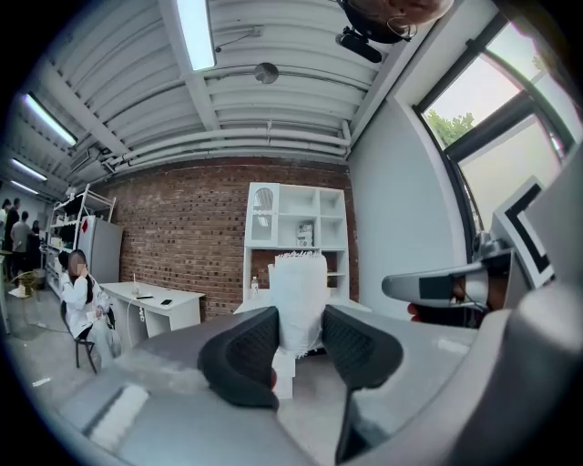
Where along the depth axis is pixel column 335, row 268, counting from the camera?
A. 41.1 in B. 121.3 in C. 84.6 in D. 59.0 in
D
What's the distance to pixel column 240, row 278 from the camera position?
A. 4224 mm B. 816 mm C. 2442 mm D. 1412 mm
D
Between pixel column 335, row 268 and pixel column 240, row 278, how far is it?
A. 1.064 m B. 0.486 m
A
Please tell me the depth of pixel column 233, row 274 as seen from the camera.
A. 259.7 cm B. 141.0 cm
B
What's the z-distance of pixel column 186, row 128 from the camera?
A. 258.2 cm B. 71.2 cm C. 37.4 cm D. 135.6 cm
D
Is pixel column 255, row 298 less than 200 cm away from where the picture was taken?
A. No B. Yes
B
